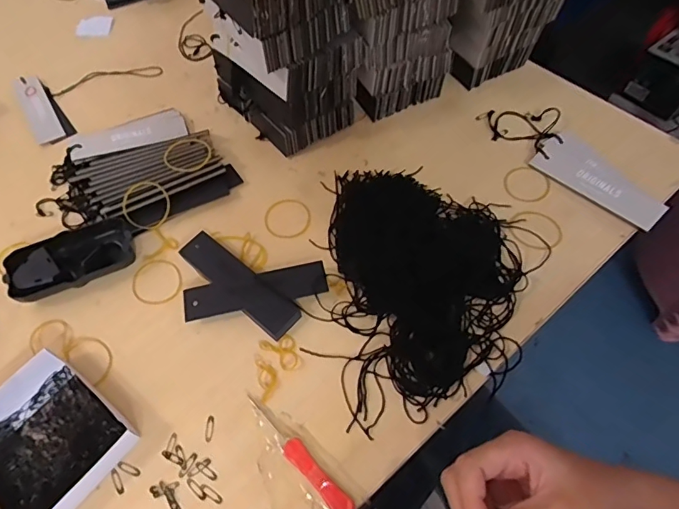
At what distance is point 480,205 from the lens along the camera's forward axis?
0.48 meters

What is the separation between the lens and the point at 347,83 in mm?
487

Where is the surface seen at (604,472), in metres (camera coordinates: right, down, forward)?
(0.170, 0.140, 0.315)

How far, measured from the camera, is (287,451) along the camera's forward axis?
350 mm

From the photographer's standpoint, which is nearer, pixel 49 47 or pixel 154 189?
pixel 154 189

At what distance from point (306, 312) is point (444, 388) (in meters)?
0.13

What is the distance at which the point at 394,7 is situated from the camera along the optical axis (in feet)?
1.44

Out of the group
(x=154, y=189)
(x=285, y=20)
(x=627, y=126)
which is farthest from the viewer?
(x=627, y=126)

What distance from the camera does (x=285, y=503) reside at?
0.34m

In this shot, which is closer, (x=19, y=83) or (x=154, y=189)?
(x=154, y=189)

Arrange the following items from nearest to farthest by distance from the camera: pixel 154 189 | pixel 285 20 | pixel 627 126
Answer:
pixel 285 20 < pixel 154 189 < pixel 627 126

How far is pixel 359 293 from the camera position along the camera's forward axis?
1.366 ft

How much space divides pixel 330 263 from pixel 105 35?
0.48 meters

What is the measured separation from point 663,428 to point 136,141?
4.020 feet

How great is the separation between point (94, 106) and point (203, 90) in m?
0.13

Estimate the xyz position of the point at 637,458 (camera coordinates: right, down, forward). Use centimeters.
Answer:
(64.8, 44.6, 107.4)

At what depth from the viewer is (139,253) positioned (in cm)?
44.4

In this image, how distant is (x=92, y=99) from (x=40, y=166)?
0.11 meters

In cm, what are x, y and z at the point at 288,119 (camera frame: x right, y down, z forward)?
(-5.2, -13.7, 47.9)

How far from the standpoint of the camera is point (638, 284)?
1115mm

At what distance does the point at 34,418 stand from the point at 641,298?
1.20 m

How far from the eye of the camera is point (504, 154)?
517mm

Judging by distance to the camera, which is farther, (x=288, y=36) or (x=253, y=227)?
(x=253, y=227)
